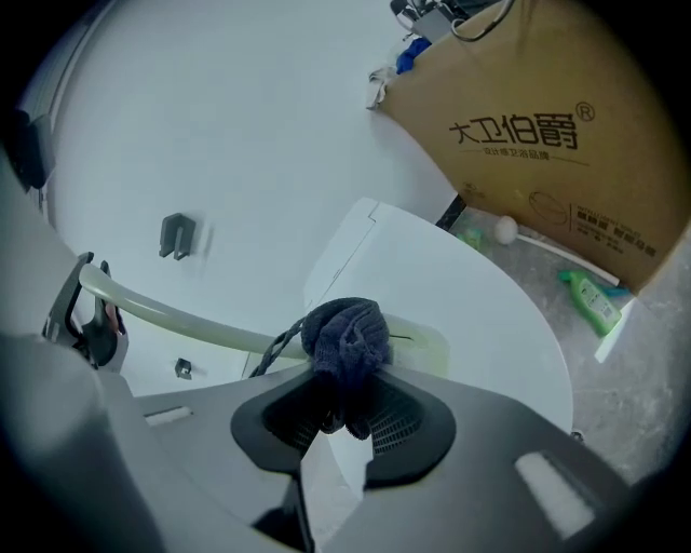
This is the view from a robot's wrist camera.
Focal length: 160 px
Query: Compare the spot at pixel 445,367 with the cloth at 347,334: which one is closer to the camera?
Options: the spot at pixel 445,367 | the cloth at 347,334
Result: the cloth at 347,334
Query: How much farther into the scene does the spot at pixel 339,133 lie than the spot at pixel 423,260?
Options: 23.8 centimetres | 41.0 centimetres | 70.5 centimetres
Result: 23.8 centimetres
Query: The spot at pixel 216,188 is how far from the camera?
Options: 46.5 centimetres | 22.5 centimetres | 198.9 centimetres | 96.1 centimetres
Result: 46.5 centimetres
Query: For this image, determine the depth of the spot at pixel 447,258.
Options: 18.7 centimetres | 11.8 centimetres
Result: 18.7 centimetres
